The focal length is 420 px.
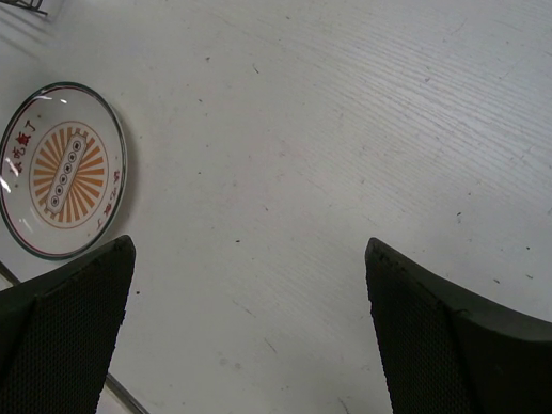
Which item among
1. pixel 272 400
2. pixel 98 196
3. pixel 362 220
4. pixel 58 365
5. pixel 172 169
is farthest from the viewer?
pixel 98 196

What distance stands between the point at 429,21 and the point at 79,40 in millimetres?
391

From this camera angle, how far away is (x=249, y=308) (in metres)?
0.395

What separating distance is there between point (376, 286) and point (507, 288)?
23.6 cm

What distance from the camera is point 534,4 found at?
31.9 centimetres

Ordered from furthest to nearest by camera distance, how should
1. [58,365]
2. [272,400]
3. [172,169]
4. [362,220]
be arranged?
1. [172,169]
2. [272,400]
3. [362,220]
4. [58,365]

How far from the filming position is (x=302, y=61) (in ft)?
1.263

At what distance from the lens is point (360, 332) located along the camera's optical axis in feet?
1.173

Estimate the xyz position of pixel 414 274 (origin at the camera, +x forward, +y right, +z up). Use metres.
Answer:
(0.109, 0.036, -0.017)

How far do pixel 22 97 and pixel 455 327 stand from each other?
1.928 ft

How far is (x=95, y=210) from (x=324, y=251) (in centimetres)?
26.5

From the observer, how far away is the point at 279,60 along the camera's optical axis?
394mm

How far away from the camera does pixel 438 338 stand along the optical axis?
8.8cm

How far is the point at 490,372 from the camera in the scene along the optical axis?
0.068 m

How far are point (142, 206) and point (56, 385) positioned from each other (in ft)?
1.199

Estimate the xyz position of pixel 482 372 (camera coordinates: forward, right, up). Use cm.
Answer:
(7.1, 3.5, -2.8)

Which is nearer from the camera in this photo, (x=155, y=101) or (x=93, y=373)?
(x=93, y=373)

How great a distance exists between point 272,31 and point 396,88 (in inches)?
5.20

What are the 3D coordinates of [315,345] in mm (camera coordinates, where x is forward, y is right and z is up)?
(371, 35, -122)

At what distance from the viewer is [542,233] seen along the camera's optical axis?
31.2 cm

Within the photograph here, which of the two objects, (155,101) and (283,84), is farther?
(155,101)

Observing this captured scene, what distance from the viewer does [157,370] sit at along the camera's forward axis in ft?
1.413

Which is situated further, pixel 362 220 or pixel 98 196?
pixel 98 196
